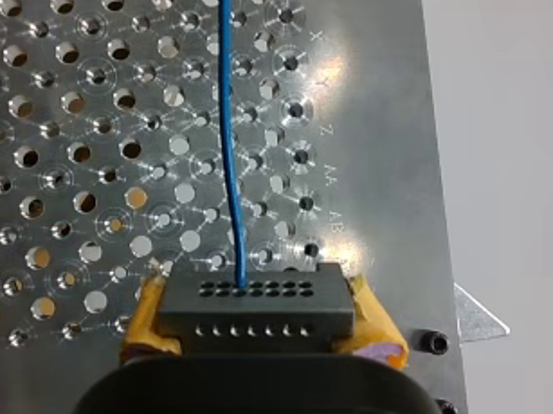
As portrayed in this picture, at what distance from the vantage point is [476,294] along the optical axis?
263 millimetres

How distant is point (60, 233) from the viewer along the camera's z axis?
8.35 inches

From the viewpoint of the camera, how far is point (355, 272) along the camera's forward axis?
23.5cm

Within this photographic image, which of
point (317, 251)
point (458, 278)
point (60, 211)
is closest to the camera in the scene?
point (60, 211)

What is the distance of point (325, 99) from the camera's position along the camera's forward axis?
0.235 metres

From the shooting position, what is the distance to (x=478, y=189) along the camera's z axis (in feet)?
0.867

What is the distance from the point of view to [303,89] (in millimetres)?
233

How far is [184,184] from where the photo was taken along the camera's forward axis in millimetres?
221

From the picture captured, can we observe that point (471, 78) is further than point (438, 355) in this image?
Yes

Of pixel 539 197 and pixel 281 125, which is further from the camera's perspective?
pixel 539 197

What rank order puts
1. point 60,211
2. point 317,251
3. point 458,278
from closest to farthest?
1. point 60,211
2. point 317,251
3. point 458,278

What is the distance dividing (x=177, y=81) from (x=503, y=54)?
0.157 m

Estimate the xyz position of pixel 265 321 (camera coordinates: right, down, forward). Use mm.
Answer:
(-2, 23, 111)

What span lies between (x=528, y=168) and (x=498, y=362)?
3.72 inches

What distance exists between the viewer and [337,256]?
0.233 metres

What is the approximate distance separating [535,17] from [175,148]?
0.611ft

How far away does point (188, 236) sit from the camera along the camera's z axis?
0.220 meters

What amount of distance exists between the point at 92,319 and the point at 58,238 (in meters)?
0.035

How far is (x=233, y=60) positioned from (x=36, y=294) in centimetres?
12.4

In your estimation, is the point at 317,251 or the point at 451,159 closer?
the point at 317,251

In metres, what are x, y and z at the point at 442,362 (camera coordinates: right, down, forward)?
(0.072, 0.068, 0.239)

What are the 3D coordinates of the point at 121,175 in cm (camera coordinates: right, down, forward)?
(-6.3, -1.3, 21.7)

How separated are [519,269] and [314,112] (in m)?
0.127
